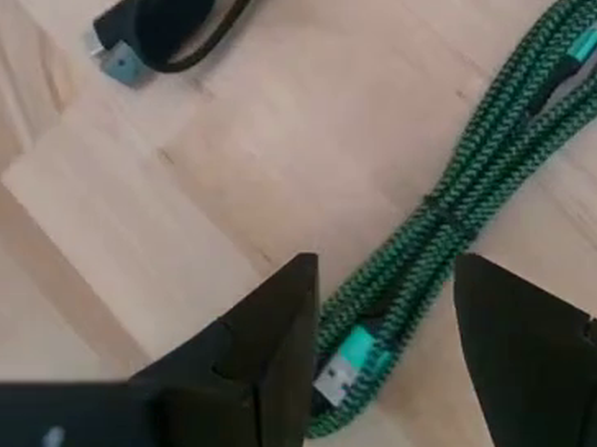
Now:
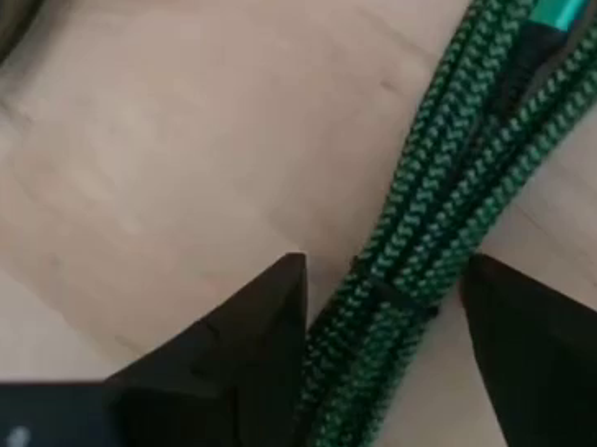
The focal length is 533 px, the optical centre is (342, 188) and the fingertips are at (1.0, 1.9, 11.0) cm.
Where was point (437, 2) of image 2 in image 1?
[497, 42]
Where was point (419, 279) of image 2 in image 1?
[470, 213]
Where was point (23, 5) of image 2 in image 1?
[225, 20]
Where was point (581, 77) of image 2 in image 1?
[591, 96]
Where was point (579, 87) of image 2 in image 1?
[589, 102]
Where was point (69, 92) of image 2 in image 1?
[244, 80]
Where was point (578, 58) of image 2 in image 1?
[590, 84]
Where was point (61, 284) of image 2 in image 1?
[224, 208]
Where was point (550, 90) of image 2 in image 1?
[571, 102]
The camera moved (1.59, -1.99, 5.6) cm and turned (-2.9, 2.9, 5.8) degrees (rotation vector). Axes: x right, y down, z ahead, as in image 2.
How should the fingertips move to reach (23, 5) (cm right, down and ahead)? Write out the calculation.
In image 1: (225, 20)
Lens distortion: small
Corrected for the turn = (225, 20) rotated by (2.9, -2.9, -5.8) degrees = (176, 2)
Disparity in x = 176 - 23 = 153 px
Pixels from centre = 176 - 342 = -166 px
Depth = (focal length * move right - pixels from centre * move ahead) / disparity = (533 * 1.59 - (-166) * 5.6) / 153 = (847.47 - (-929.6)) / 153 = 1777.07 / 153 = 11.6 cm
Right of the camera = (x - centre x) * depth / focal length = (23 - 342) * 11.6 / 533 = -6.9 cm
Down from the camera = (y - centre y) * depth / focal length = (5 - 188) * 11.6 / 533 = -4.0 cm
Offset = (right, down, depth) - fingertips = (-6.9, -4.0, 11.6) - (1.0, 1.9, 11.0) = (-7.9, -5.9, 0.6) cm
Between the fingers? no
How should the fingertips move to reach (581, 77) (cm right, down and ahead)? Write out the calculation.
In image 1: (591, 96)
Lens distortion: small
Corrected for the turn = (591, 96) rotated by (2.9, -2.9, -5.8) degrees = (550, 47)
Disparity in x = 550 - 581 = -31 px
Pixels from centre = 550 - 342 = 208 px
Depth = (focal length * move right - pixels from centre * move ahead) / disparity = (533 * 1.59 - 208 * 5.6) / (-31) = (847.47 - 1164.8) / (-31) = -317.33 / (-31) = 10.2 cm
Right of the camera = (x - centre x) * depth / focal length = (581 - 342) * 10.2 / 533 = 4.6 cm
Down from the camera = (y - centre y) * depth / focal length = (77 - 188) * 10.2 / 533 = -2.1 cm
Offset = (right, down, depth) - fingertips = (4.6, -2.1, 10.2) - (1.0, 1.9, 11.0) = (3.6, -4.0, -0.8) cm
Between the fingers? no
